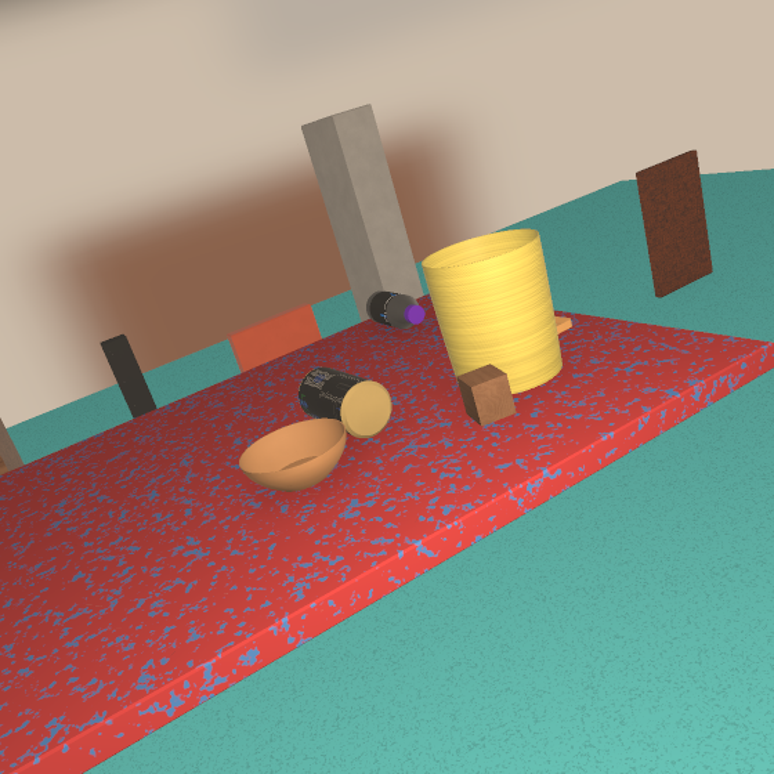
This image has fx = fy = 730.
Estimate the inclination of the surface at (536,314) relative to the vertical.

2°

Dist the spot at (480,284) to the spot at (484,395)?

12.1 centimetres

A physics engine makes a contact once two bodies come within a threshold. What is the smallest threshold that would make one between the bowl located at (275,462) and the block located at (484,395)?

13.4 centimetres

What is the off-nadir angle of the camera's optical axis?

70°

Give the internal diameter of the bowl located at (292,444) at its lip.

11.6 centimetres

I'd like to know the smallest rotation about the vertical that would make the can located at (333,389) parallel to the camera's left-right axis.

58°

